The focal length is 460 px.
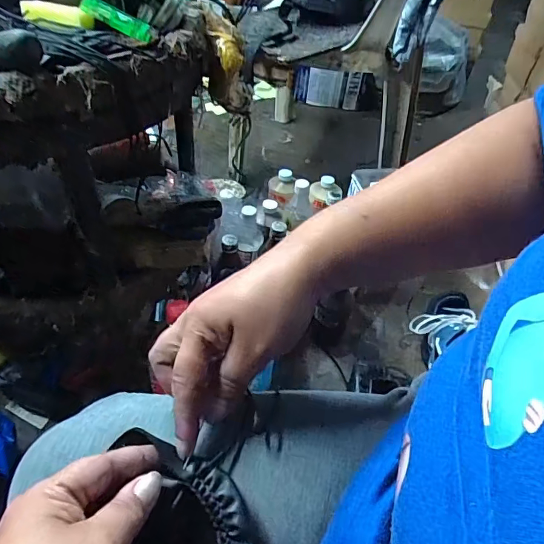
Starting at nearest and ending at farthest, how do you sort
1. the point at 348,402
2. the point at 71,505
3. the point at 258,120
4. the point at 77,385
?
the point at 71,505, the point at 348,402, the point at 77,385, the point at 258,120

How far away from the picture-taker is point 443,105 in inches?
60.21

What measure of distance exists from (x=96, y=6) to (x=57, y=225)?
283 millimetres

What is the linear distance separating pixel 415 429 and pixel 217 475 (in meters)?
0.123

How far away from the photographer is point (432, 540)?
171mm

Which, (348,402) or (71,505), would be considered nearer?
(71,505)

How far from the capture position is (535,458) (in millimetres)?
130

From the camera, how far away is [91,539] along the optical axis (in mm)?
203

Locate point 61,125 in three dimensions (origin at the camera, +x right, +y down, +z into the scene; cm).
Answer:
(-18.6, -12.9, 40.3)

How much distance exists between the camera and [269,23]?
947 millimetres

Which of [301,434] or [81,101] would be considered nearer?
[301,434]

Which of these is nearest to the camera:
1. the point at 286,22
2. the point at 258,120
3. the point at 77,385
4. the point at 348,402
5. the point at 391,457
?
the point at 391,457

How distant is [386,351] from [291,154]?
71.1 cm

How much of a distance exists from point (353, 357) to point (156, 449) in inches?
25.89

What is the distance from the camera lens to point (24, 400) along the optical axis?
0.738 metres

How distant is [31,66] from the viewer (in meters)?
0.366

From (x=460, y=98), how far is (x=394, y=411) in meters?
1.489

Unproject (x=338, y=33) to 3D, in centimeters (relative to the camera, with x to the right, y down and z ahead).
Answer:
(13.3, -47.9, 91.5)

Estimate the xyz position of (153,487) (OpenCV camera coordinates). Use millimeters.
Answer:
(-65, 119, 252)

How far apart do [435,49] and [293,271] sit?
4.847 feet

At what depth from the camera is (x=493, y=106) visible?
1249 mm

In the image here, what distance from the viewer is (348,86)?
1.458 metres

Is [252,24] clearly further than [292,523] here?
Yes
